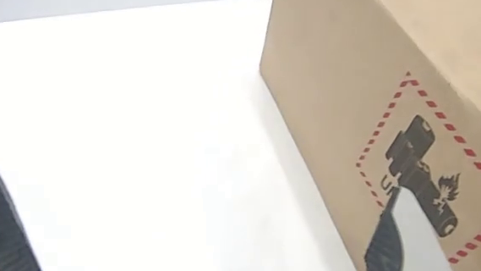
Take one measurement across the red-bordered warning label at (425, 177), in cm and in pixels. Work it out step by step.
Actual span ≈ 8.7 cm
Edge pixels: (380, 120), (480, 245)
Span in pixels = sqrt((480 - 380)^2 + (245 - 120)^2) = 160 px
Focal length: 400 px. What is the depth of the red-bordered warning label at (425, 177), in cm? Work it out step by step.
Distance = focal length * actual span / span in pixels = 400 * 8.7 / 160 = 21.7 cm
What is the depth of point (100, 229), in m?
0.321
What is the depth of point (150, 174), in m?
0.354
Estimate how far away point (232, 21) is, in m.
0.487
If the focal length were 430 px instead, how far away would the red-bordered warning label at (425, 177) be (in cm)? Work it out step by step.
Distance = focal length * actual span / span in pixels = 430 * 8.7 / 160 = 23.4 cm
